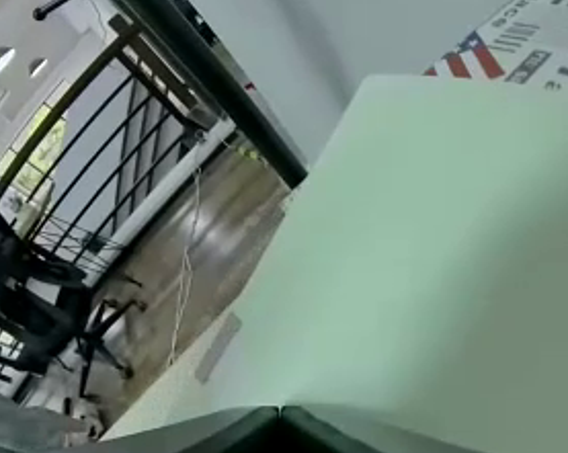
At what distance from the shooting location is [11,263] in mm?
1213

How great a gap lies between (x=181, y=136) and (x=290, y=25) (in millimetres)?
1876

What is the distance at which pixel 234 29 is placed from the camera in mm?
801

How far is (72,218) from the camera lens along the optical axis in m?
2.235

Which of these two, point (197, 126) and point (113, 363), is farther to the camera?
point (197, 126)

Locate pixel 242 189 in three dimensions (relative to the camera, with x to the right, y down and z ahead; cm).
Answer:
(-23.1, -21.0, 174.9)

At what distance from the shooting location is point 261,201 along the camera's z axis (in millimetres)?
1602

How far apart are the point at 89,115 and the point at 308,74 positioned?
1.882 metres

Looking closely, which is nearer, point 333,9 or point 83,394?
point 333,9

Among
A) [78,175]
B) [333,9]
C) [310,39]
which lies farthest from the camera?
[78,175]

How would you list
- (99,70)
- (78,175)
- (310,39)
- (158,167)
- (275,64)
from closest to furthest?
(310,39)
(275,64)
(99,70)
(78,175)
(158,167)

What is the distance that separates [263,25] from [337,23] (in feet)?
0.872

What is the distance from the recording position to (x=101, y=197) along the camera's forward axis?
7.452 ft

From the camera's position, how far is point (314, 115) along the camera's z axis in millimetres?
880

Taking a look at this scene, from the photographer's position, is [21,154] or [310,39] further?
[21,154]

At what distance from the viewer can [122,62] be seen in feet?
5.589

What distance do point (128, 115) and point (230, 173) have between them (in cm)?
91.3

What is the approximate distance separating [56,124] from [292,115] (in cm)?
171.7

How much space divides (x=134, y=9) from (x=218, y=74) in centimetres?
15.6

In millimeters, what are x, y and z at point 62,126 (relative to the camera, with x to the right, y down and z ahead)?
(-1513, -722, 1848)

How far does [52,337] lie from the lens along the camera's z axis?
4.378 feet

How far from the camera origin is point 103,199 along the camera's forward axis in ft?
7.488

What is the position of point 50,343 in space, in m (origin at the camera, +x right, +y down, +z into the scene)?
(-1.234, 0.594, 1.332)
